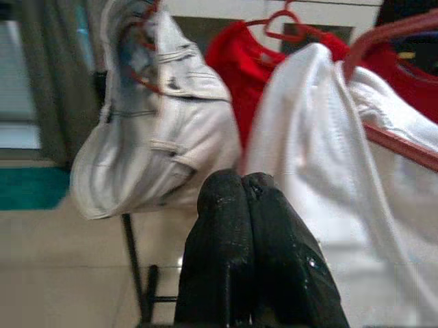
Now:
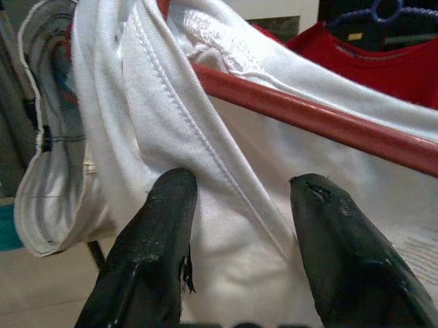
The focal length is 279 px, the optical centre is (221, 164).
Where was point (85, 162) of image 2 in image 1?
[151, 139]
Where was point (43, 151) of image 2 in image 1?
[106, 122]
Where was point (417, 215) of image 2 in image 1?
out of view
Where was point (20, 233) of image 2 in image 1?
[74, 194]
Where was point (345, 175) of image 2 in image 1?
out of view
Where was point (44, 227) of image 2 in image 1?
[93, 193]
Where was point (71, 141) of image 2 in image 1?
[125, 117]
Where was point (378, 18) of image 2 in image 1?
out of view
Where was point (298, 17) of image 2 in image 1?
[352, 27]
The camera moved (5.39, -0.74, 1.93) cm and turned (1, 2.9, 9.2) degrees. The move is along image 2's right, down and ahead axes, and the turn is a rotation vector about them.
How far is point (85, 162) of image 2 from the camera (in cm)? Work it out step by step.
Match in image 1: (151, 139)
Lens distortion: small
With the camera's turn undone = (151, 139) rotated by (-1, -2.9, -9.2) degrees = (133, 156)
Shift in x = 133 − 85 = 48 px
Pixels from centre = 133 − 221 = -88 px
Depth = (focal length × move right − pixels from centre × move ahead) ÷ shift = (279 × 5.39 − (-88) × 1.93) ÷ 48 = (1503.81 − (-169.84)) ÷ 48 = 1673.65 ÷ 48 = 34.9 cm
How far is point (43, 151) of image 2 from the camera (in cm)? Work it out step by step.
Match in image 1: (106, 122)
Lens distortion: small
With the camera's turn undone = (106, 122) rotated by (-1, -2.9, -9.2) degrees = (84, 146)
Shift in x = 84 − 43 = 41 px
Pixels from centre = 84 − 221 = -137 px
Depth = (focal length × move right − pixels from centre × move ahead) ÷ shift = (279 × 5.39 − (-137) × 1.93) ÷ 41 = (1503.81 − (-264.41)) ÷ 41 = 1768.22 ÷ 41 = 43.1 cm
